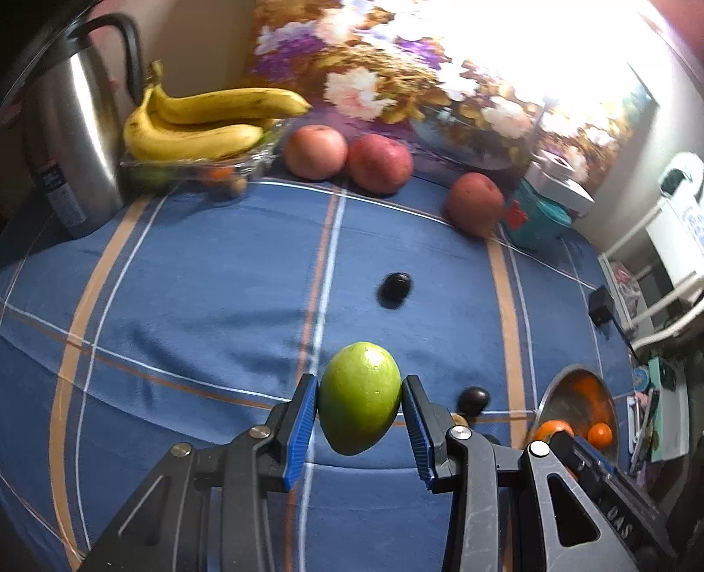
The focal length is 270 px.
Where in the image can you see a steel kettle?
[66,145]

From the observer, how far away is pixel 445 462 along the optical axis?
6.6 cm

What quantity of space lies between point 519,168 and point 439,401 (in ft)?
1.16

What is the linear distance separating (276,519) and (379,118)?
42.0 centimetres

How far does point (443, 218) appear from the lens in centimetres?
31.2

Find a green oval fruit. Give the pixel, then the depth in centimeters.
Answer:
(359,398), 10.5 centimeters

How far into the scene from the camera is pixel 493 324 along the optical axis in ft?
0.85

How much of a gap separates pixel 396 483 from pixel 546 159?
39.5 cm

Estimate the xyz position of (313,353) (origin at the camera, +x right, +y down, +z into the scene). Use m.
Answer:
(-0.033, 0.033, 0.202)

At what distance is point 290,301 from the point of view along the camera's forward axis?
0.22 meters

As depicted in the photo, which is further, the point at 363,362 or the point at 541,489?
the point at 363,362

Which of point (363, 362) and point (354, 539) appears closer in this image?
point (363, 362)

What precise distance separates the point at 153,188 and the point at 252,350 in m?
0.23

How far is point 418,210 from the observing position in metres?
0.31

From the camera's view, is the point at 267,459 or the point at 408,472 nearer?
the point at 267,459

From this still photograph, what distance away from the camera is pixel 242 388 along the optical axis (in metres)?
0.18

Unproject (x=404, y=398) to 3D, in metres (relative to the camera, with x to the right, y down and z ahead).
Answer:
(0.021, 0.038, 0.109)

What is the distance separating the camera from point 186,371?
0.17 meters

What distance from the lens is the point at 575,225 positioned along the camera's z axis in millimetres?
458

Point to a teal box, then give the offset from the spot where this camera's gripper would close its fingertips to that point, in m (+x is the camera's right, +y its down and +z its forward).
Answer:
(539, 217), offset (0.247, -0.159, 0.157)
